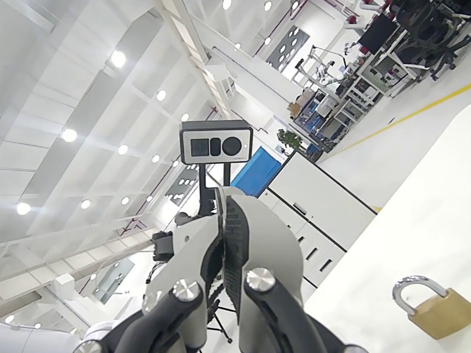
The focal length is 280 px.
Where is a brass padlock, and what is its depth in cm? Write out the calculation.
Location: (439, 305)
Edge pixels: (417, 326), (447, 288)
Size in pixels = √((447 - 417)² + (326 - 288)²) = 48 px
Real size ≈ 4.1 cm
Distance from the camera = focal length · real size / size in pixels = 280 · 4.1 / 48 = 23.9 cm
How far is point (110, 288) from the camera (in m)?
6.005
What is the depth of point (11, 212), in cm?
371.9
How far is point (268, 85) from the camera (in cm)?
482.8
